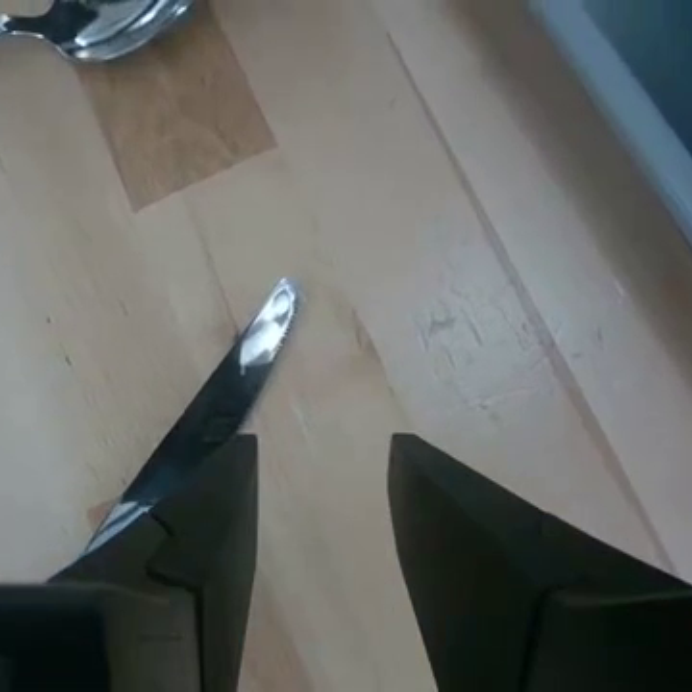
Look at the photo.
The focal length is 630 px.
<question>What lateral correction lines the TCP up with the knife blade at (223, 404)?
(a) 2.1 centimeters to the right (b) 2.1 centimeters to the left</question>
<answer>b</answer>
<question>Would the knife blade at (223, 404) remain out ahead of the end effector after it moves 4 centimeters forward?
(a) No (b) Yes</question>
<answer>b</answer>
